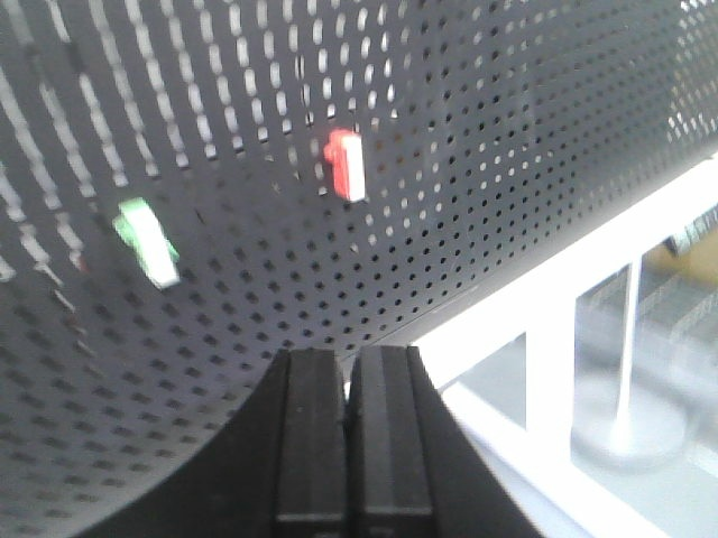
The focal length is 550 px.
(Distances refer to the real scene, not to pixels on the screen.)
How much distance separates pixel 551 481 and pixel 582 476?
87 millimetres

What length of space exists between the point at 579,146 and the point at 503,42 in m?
0.14

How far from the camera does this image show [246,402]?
92 mm

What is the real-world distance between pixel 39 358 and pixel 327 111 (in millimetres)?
203

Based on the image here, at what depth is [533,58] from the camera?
415mm

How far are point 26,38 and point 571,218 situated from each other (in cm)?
44.9

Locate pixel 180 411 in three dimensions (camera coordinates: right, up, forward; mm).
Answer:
(-102, -102, 340)

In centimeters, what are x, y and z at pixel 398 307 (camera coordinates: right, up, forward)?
(4.0, -4.8, 42.4)

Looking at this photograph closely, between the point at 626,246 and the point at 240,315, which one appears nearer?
the point at 240,315

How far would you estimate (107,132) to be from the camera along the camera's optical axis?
265mm

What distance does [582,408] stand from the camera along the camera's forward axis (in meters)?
1.38

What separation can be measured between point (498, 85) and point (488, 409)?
1.22 meters

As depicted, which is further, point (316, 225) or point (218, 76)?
point (316, 225)

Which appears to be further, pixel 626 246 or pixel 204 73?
pixel 626 246

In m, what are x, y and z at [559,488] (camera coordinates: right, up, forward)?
(0.456, -0.521, 1.200)

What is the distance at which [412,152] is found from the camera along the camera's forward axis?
377 millimetres

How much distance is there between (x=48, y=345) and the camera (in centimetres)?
28.3

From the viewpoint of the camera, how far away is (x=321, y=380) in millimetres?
98

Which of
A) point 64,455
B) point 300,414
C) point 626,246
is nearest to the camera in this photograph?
point 300,414

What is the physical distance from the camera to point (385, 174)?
0.37 metres

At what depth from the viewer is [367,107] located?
13.52 inches

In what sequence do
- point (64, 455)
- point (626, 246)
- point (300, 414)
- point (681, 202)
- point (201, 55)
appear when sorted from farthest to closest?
point (681, 202), point (626, 246), point (64, 455), point (201, 55), point (300, 414)

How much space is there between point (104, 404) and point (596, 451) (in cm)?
125.6
